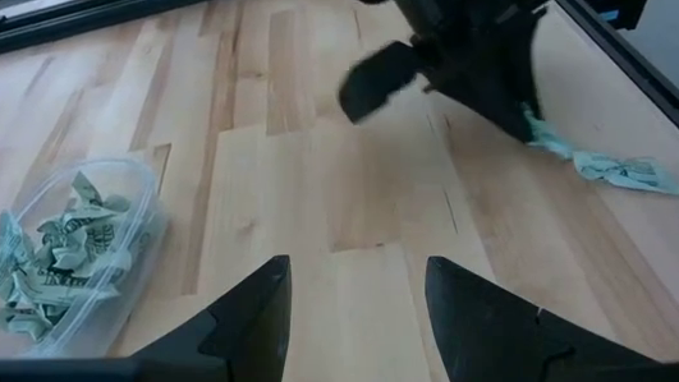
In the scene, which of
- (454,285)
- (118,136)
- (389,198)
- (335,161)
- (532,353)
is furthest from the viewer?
(118,136)

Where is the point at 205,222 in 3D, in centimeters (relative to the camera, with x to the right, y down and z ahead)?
(-9.6, 2.3, 29.3)

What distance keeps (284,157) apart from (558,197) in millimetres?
189

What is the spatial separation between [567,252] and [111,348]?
0.270m

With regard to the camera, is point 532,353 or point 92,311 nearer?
point 532,353

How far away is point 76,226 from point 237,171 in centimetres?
11.7

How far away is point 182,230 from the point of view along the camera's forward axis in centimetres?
29.3

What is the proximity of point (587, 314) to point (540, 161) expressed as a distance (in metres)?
0.104

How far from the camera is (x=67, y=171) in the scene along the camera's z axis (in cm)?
36.2

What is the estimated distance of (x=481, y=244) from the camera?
0.243m

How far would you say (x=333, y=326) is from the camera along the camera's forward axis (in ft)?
0.746

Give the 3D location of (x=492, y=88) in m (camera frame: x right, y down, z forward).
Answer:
(0.097, -0.065, 0.267)

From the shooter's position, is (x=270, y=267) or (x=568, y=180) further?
(x=568, y=180)

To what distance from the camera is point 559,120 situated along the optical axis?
294 millimetres

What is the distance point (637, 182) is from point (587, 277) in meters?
0.070

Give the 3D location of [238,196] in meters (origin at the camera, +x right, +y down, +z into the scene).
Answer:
(-0.075, 0.004, 0.304)

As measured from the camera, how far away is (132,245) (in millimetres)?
247

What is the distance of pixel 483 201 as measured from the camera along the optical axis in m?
0.262

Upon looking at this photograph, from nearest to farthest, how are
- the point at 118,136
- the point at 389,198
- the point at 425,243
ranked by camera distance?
the point at 425,243, the point at 389,198, the point at 118,136

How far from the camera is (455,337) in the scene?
0.087 meters

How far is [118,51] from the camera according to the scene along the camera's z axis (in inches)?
19.44

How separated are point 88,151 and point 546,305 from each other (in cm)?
38.9

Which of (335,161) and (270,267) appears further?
(335,161)
